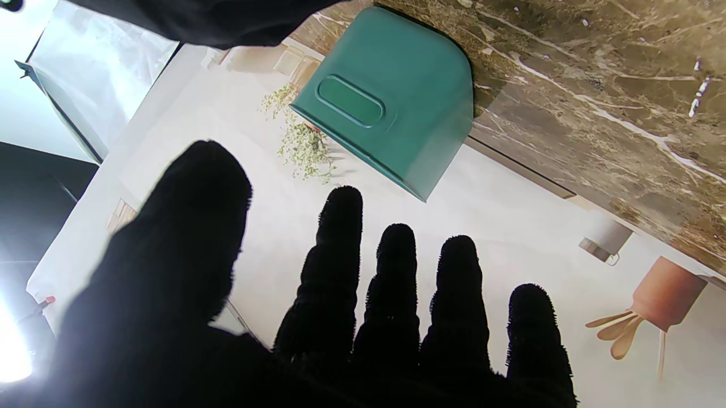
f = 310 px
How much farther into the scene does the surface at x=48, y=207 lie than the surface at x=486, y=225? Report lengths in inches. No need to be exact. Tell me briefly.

By about 85 inches.

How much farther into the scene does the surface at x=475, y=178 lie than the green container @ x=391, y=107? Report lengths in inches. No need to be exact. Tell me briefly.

By about 13 inches.

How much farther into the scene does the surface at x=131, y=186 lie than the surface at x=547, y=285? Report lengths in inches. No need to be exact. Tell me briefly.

By about 18 inches.

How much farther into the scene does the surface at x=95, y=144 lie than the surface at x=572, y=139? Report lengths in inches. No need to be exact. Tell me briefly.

By about 64 inches.

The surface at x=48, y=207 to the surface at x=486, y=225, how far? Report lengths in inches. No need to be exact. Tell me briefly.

roughly 149 inches

